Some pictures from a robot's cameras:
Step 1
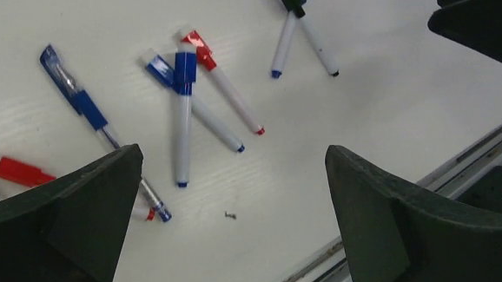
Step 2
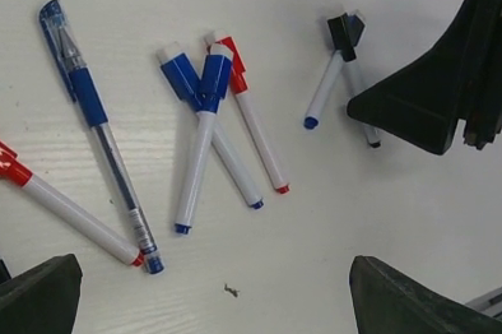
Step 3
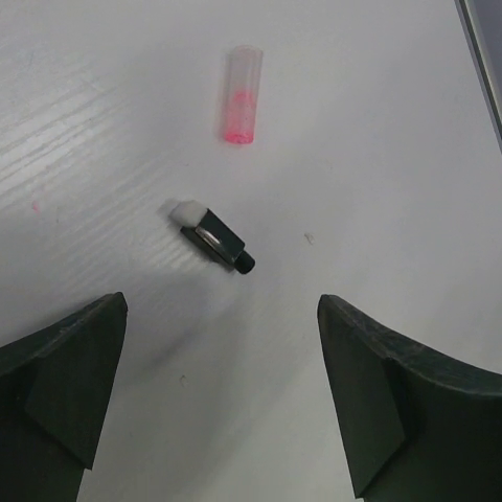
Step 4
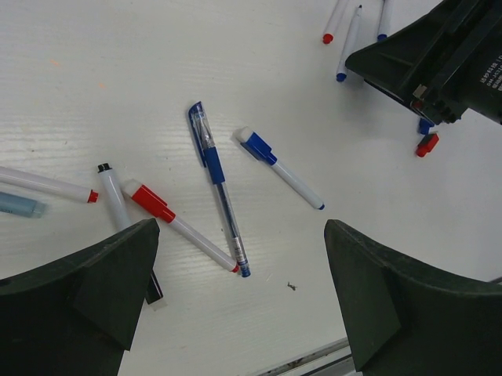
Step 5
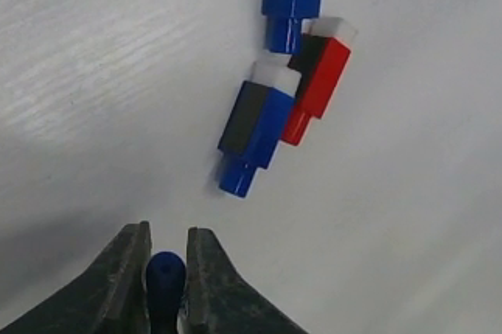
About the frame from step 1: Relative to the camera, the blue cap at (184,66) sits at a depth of 25 centimeters.
